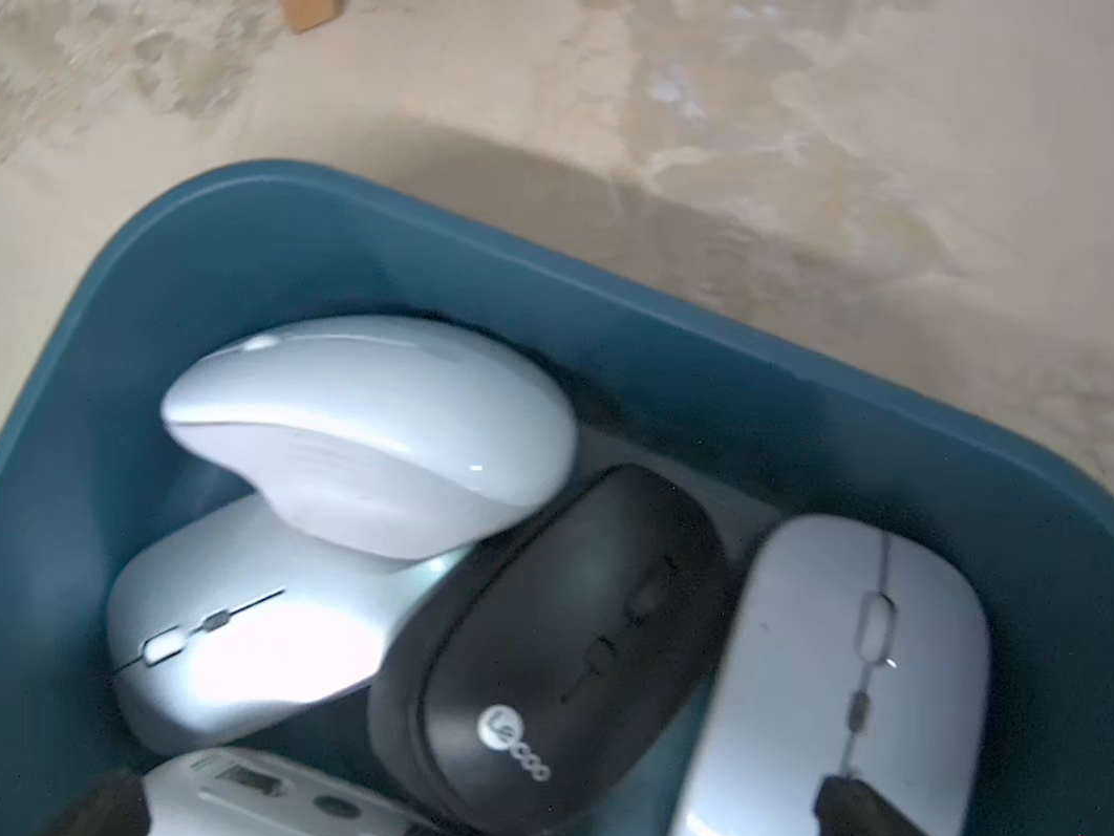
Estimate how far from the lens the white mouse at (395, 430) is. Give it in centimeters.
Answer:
It's about 16.8 centimeters away.
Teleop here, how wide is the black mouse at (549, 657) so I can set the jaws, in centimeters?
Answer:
Roughly 6.0 centimeters.
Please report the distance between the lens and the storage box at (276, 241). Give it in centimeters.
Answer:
It's about 18.9 centimeters away.
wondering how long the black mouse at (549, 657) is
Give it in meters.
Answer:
Around 0.094 meters, longest side.
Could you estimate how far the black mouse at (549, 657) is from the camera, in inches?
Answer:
It's roughly 6.4 inches from the lens.
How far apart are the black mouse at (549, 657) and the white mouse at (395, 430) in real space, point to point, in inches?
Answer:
Approximately 2.4 inches.
